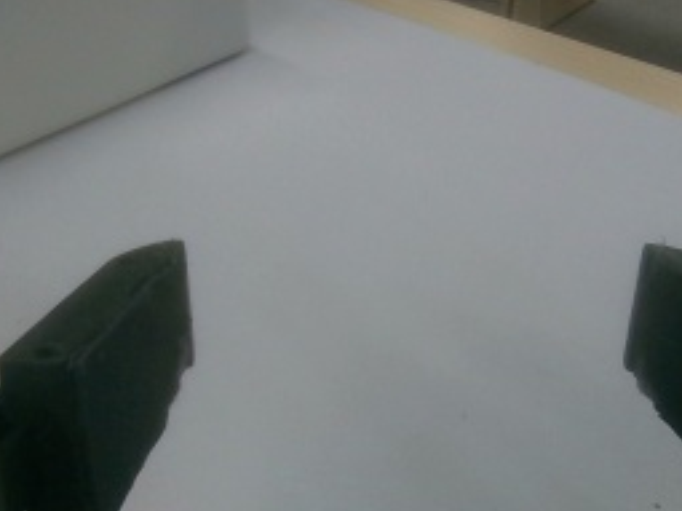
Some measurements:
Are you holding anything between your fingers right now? No, nothing.
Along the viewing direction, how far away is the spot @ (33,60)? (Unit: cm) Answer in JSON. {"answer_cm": 33.0}
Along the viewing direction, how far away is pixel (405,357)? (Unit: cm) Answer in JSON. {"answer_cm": 24.0}
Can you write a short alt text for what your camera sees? Two dark gripper fingers are held open over an empty stretch of pale, flat surface.
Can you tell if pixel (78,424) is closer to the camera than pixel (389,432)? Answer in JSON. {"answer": true}
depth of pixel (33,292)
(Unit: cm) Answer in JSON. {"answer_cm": 27.5}
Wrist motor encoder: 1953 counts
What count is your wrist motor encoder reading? 1953 counts
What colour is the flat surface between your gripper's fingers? White or pale grey
